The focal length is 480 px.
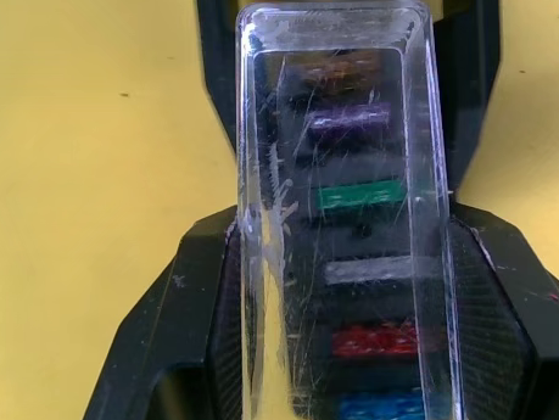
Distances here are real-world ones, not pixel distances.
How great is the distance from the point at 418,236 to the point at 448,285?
0.037 ft

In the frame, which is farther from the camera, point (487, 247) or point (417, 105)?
point (417, 105)

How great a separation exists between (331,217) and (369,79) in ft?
0.099

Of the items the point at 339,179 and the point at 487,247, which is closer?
the point at 487,247

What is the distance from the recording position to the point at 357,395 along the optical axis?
101 millimetres

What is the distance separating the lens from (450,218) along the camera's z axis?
0.089 metres

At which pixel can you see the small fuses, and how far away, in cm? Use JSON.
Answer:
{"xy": [359, 196], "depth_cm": 9.9}

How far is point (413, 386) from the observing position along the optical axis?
99 mm

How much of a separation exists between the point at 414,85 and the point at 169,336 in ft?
0.228

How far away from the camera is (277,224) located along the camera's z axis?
10.0 cm

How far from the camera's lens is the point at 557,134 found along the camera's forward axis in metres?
0.139

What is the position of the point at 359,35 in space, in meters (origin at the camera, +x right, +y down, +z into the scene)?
(0.017, -0.036, 0.098)

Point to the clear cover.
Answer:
(337, 240)

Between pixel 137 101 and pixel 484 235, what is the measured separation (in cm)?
11.4

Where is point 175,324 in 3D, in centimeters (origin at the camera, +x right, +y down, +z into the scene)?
(-1.4, 1.5, 6.6)

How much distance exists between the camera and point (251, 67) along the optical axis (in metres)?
0.100

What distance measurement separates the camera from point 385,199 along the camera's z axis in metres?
0.099

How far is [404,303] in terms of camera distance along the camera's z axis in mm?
98
